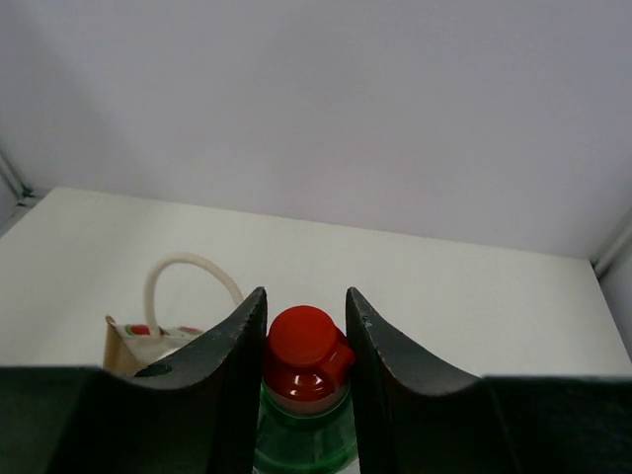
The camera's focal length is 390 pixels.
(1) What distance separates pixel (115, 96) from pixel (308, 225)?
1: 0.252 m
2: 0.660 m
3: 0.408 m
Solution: 3
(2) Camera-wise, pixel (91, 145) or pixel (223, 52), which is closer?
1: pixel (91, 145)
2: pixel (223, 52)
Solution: 2
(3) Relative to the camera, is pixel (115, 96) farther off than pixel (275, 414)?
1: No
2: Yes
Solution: 2
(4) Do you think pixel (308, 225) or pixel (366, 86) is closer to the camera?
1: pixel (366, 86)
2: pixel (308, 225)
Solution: 1
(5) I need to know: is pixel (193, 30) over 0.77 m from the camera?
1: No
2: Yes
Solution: 1
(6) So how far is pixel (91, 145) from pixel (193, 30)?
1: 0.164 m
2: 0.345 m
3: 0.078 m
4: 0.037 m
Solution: 2
